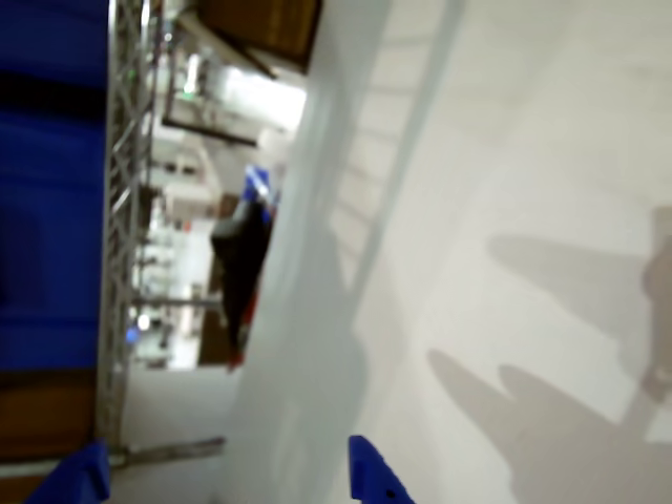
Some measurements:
What's the depth to the point at (x=562, y=432) (cm)?
about 11 cm

Is the point at (x=590, y=270) more than 5.2 cm from where the picture was taken? Return a boolean.
true

How far away does the point at (x=554, y=289) sit from the point where this was shot (cm)?
about 11 cm

closest to cam between the point at (x=604, y=146) and the point at (x=271, y=21)?
the point at (x=604, y=146)

Please report the distance between the lens and the point at (x=601, y=269). I need it in cm.
about 10 cm

How far from the camera would you say the point at (x=582, y=249) is (cm)?
about 10 cm

